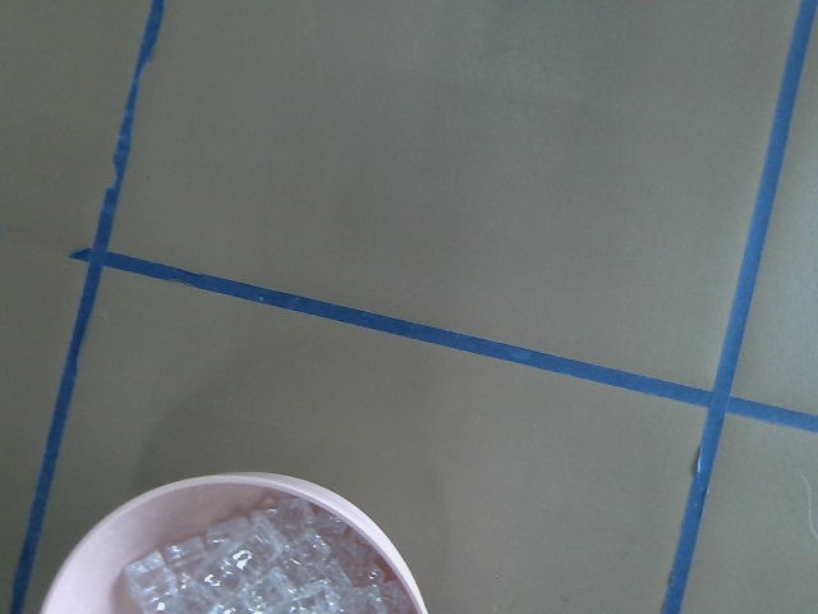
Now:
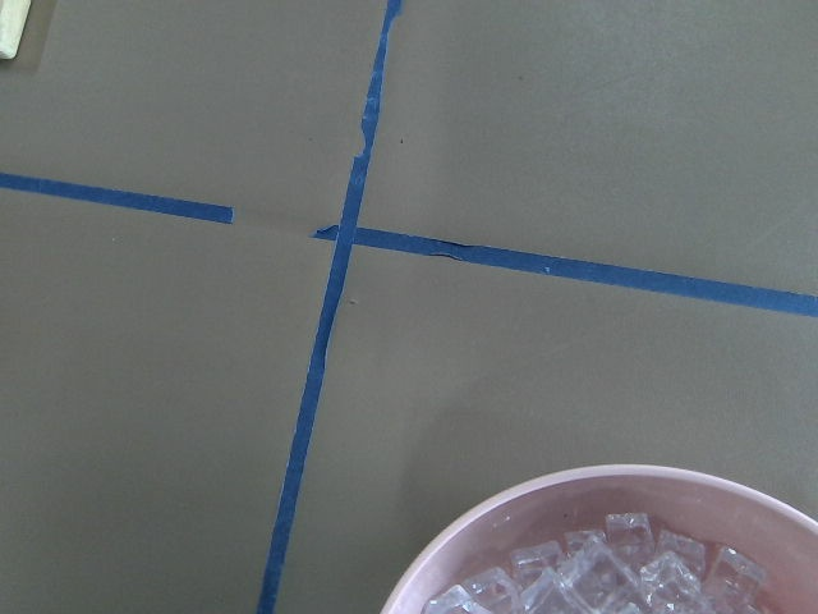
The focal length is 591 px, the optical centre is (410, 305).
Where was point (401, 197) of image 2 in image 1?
[146, 228]
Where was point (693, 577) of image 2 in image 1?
[326, 546]
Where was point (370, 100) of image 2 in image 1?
[121, 137]
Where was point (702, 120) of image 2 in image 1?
[390, 183]
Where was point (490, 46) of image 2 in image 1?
[226, 100]
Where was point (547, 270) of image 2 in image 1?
[261, 299]
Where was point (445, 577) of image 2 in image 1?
[142, 547]
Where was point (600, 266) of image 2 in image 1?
[303, 299]
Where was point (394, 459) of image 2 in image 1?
[132, 449]
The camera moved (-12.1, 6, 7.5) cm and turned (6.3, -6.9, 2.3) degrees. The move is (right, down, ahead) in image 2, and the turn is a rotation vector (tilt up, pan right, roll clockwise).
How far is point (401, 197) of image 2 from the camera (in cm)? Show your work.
Match in image 1: (146, 228)
Lens distortion: small
Corrected for the turn = (146, 228) rotated by (-6.3, 6.9, -2.3) degrees = (228, 304)
Parallax in x = 228 - 401 = -173 px
Pixels from centre = 228 - 410 = -182 px
Depth = (focal length * move right - pixels from centre * move ahead) / parallax = (591 * (-12.1) - (-182) * 7.5) / (-173) = (-7151.1 - (-1365)) / (-173) = -5786.1 / (-173) = 33.4 cm
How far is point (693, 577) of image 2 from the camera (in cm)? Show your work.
Match in image 1: (326, 546)
Lens distortion: small
Corrected for the turn = (326, 546) rotated by (-6.3, 6.9, -2.3) degrees = (407, 625)
Parallax in x = 407 - 693 = -286 px
Pixels from centre = 407 - 410 = -3 px
Depth = (focal length * move right - pixels from centre * move ahead) / parallax = (591 * (-12.1) - (-3) * 7.5) / (-286) = (-7151.1 - (-22.5)) / (-286) = -7128.6 / (-286) = 24.9 cm
